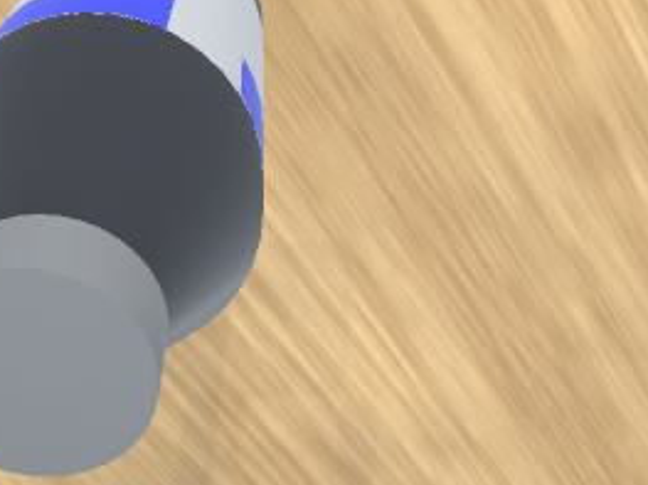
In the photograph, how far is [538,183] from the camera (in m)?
0.264

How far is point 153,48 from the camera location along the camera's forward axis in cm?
14.4

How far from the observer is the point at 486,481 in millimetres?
311

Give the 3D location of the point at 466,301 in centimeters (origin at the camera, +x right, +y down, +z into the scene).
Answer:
(3.8, 1.6, 28.0)

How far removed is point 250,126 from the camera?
15.6cm

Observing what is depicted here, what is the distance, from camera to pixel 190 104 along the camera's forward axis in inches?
5.52

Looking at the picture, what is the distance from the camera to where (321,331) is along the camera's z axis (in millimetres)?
282

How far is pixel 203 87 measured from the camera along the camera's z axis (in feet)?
0.471

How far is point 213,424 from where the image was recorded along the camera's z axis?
29.6 centimetres

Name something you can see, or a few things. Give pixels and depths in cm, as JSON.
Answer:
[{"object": "bottle", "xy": [89, 195], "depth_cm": 12.4}]
